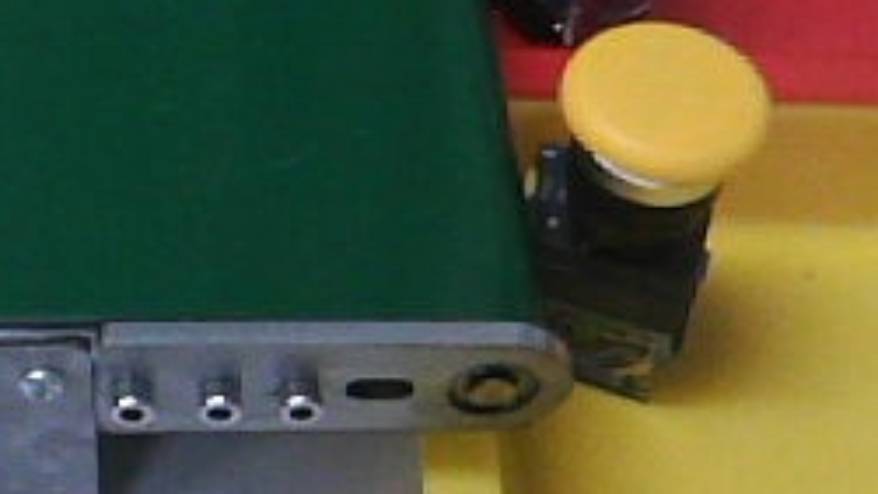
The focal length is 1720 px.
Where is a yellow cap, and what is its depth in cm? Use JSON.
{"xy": [666, 103], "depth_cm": 31.1}
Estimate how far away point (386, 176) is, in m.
0.31
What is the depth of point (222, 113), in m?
0.31
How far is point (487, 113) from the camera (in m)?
0.32
